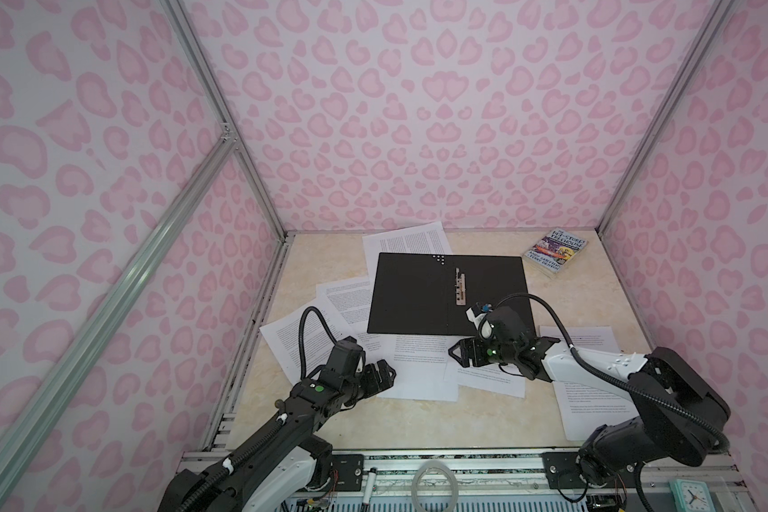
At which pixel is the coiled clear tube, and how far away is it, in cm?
(431, 463), 78.5 cm
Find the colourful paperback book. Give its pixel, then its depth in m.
(555, 249), 1.147 m
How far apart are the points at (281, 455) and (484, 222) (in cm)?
96.3
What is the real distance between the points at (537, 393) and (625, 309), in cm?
42.0
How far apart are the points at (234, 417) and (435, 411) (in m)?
0.50
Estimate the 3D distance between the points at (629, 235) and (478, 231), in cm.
50.4
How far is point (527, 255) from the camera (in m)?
1.13
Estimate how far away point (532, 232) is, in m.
1.24
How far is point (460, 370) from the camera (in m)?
0.90
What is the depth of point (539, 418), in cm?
82.5
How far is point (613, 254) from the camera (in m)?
1.22
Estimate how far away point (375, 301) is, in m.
1.04
